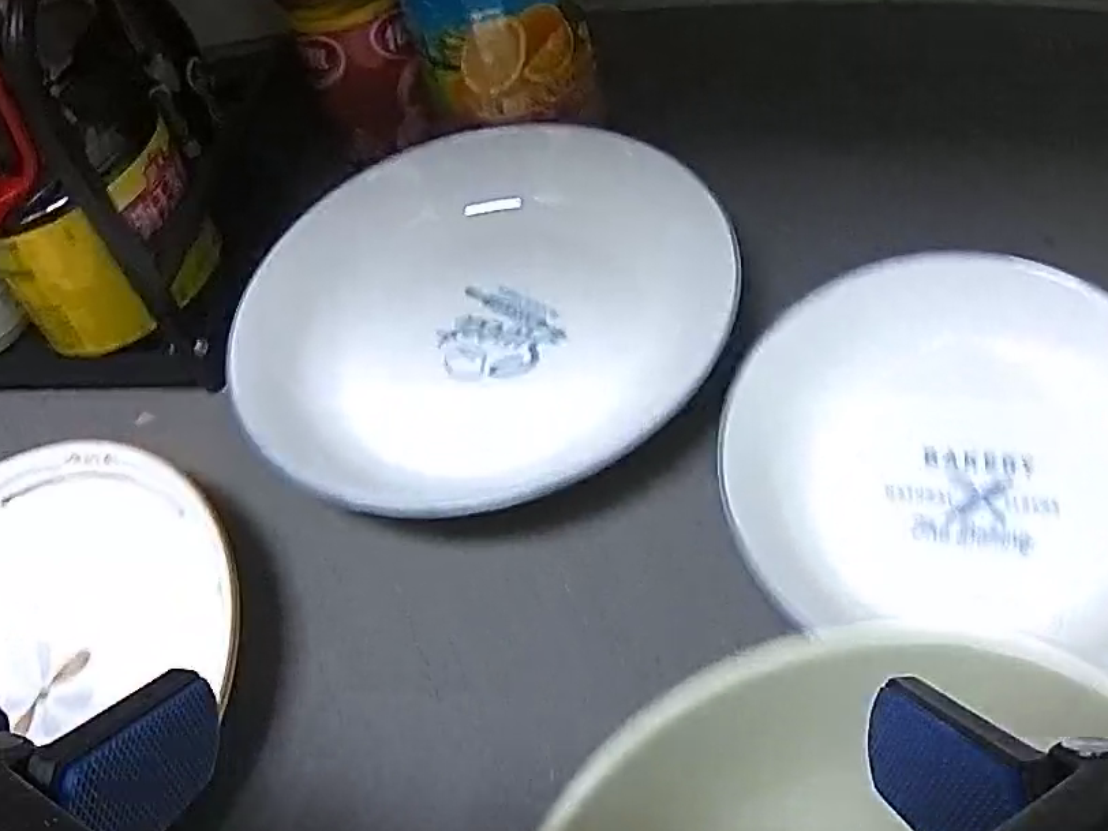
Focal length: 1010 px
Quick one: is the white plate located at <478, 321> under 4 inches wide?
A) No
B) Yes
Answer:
A
